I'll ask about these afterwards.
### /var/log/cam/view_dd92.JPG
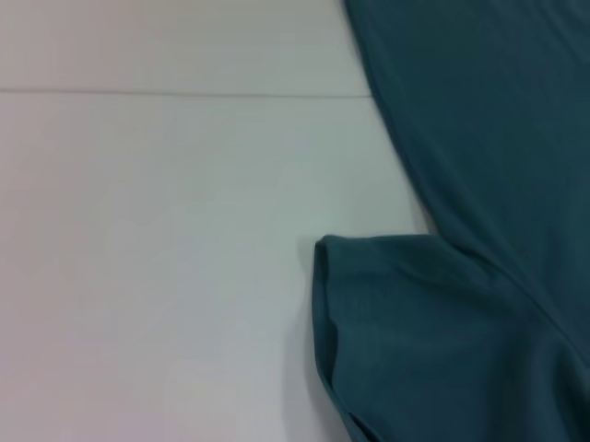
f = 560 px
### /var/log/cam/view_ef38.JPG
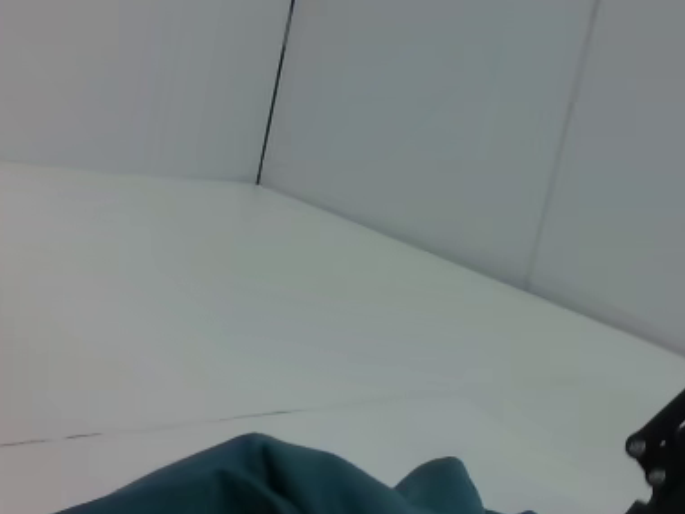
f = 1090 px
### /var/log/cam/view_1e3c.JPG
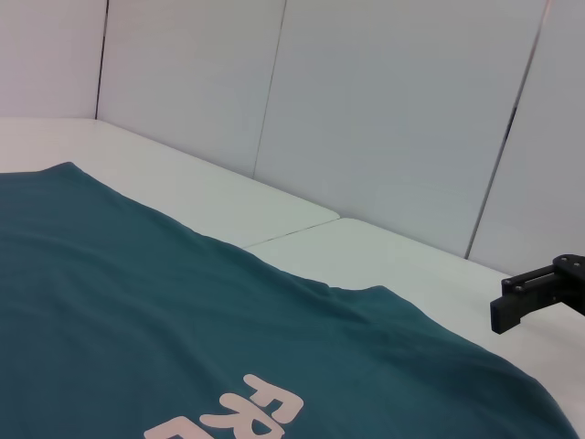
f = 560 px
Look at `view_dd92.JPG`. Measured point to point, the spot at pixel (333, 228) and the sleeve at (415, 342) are 7.0 cm apart.
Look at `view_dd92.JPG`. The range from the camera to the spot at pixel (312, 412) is 22.5 cm.
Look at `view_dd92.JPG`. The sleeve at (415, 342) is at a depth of 25.0 cm.
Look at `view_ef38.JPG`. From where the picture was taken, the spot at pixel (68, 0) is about 106.8 cm away.
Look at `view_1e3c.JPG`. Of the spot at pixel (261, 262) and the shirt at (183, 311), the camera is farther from the spot at pixel (261, 262).
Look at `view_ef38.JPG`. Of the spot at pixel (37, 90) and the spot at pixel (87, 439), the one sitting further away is the spot at pixel (37, 90).
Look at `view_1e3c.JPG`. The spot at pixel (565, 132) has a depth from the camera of 71.9 cm.
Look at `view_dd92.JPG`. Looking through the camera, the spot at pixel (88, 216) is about 26.4 cm away.
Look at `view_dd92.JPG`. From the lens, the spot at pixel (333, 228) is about 28.5 cm away.
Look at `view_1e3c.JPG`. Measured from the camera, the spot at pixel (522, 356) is 54.3 cm away.
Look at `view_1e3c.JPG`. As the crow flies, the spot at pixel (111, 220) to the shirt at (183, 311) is 20.6 cm.
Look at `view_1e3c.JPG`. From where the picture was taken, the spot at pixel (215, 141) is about 101.2 cm away.
